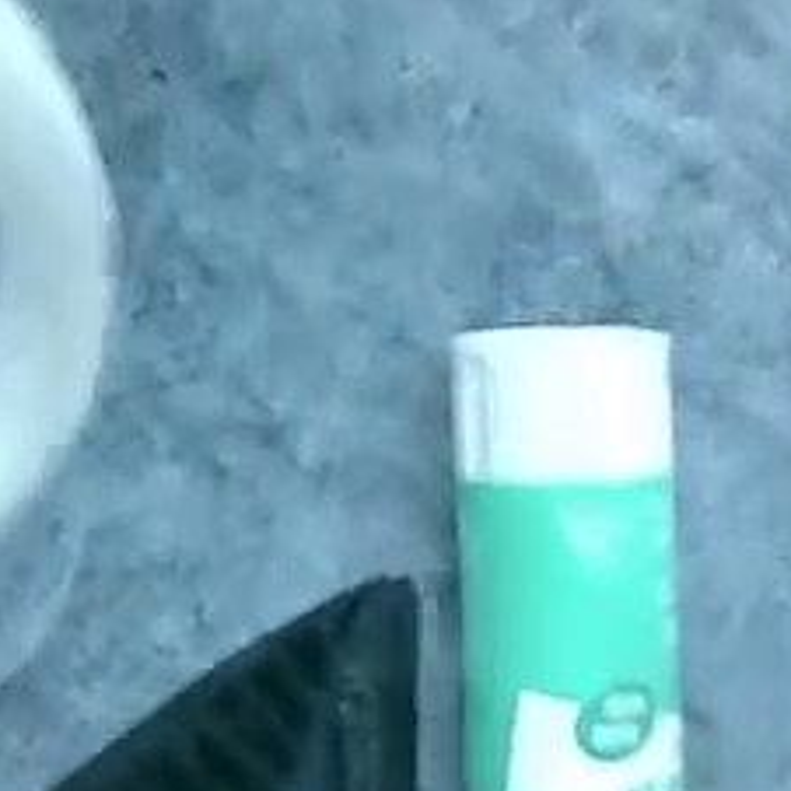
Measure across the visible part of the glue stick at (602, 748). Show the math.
Real size: about 1.9 cm
Opposite edges: (468, 754), (681, 746)
Size in pixels = sqrt((681 - 468)^2 + (754 - 746)^2) = 213 px
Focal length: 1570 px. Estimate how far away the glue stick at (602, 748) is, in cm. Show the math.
Distance = focal length * real size / size in pixels = 1570 * 1.9 / 213 = 14.0 cm
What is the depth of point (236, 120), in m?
0.152
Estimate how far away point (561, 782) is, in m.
0.133
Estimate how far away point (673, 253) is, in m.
0.155
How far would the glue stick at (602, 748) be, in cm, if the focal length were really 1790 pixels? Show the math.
Distance = focal length * real size / size in pixels = 1790 * 1.9 / 213 = 16.0 cm
